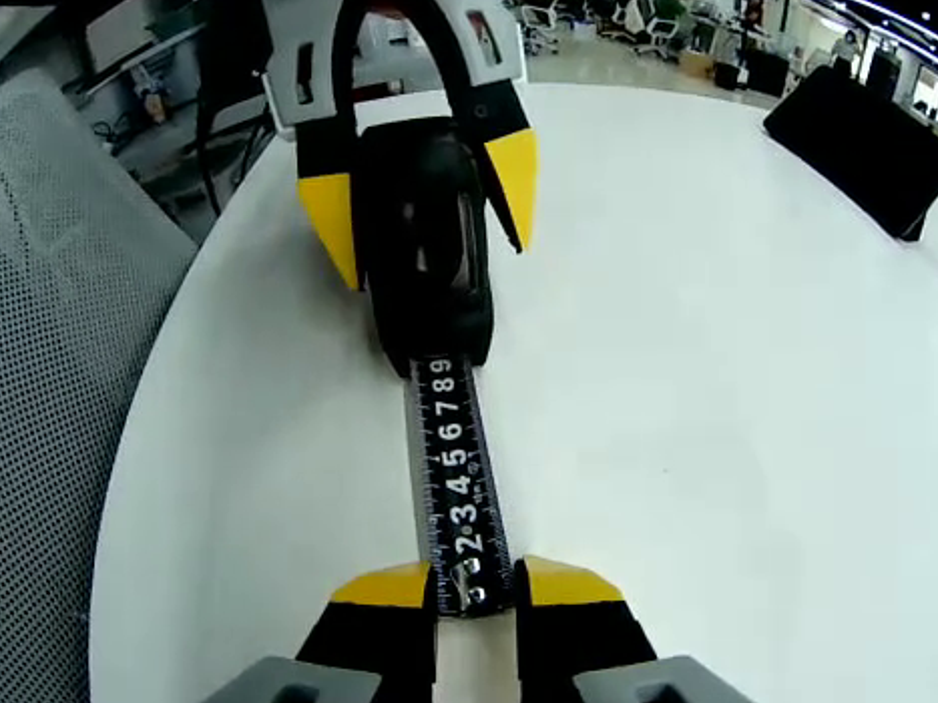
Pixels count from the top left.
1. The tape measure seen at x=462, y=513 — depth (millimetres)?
124 mm.
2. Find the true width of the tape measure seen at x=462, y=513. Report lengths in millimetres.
22 mm.
